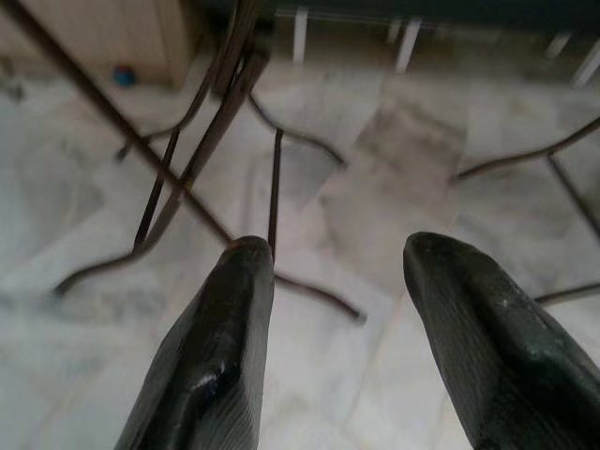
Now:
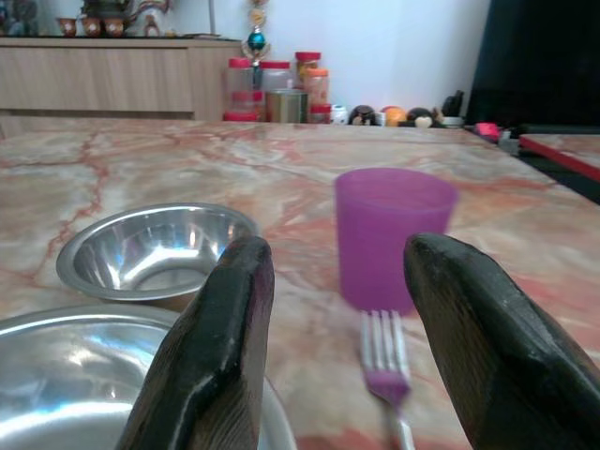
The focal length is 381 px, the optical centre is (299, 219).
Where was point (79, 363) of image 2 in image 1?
out of view
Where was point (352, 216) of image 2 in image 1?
out of view
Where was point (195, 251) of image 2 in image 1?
out of view
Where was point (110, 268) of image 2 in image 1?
out of view
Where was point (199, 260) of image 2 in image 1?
out of view
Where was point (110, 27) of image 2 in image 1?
out of view
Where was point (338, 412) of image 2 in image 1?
out of view
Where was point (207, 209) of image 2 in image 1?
out of view
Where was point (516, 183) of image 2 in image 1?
out of view
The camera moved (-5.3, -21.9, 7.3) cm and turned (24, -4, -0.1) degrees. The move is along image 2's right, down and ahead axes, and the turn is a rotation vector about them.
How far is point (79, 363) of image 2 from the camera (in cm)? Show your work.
Match in image 1: out of view, so can't triangulate
Estimated depth ~ 16.7 cm
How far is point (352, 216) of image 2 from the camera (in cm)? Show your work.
Match in image 1: out of view, so can't triangulate
Estimated depth ~ 21.8 cm
